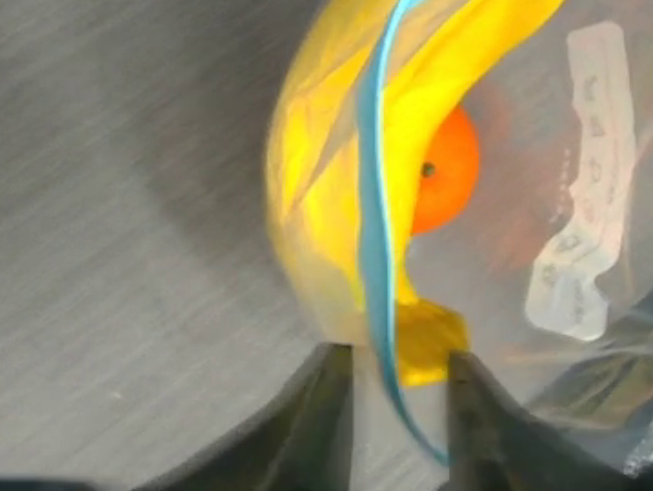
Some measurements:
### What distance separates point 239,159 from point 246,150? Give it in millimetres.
6 mm

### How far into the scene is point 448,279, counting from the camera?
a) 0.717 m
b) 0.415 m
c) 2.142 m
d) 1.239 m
b) 0.415 m

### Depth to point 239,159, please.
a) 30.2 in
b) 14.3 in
b) 14.3 in

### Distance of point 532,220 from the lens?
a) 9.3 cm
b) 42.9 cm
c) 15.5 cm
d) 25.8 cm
b) 42.9 cm

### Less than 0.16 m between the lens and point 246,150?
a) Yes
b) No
b) No

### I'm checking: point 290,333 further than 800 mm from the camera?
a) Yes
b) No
b) No

